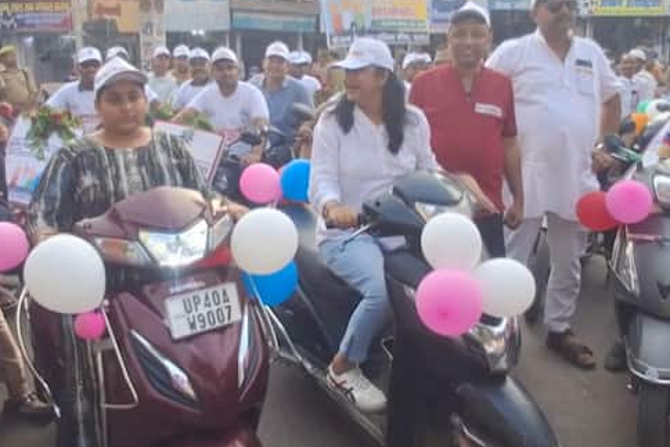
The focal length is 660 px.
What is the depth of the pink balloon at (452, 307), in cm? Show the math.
Endpoints: (448, 268), (449, 337)
Physical span ≈ 20.8 cm
Span in the image = √((449 − 448)² + (337 − 268)²) = 69 px
Distance from the camera = focal length × physical span ÷ span in the image = 660 × 20.8 ÷ 69 = 199.0 cm
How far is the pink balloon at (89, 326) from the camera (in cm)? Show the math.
Endpoints: (72, 324), (106, 324)
Physical span ≈ 10.1 cm
Span in the image = 106 − 72 = 34 px
Distance from the camera = focal length × physical span ÷ span in the image = 660 × 10.1 ÷ 34 = 196.1 cm
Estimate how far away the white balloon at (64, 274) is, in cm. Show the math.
Endpoints: (22, 274), (106, 274)
Physical span ≈ 23.7 cm
Span in the image = 106 − 22 = 84 px
Distance from the camera = focal length × physical span ÷ span in the image = 660 × 23.7 ÷ 84 = 186.2 cm
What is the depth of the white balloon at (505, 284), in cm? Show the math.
Endpoints: (479, 287), (536, 287)
Physical span ≈ 17.5 cm
Span in the image = 536 − 479 = 57 px
Distance from the camera = focal length × physical span ÷ span in the image = 660 × 17.5 ÷ 57 = 202.6 cm
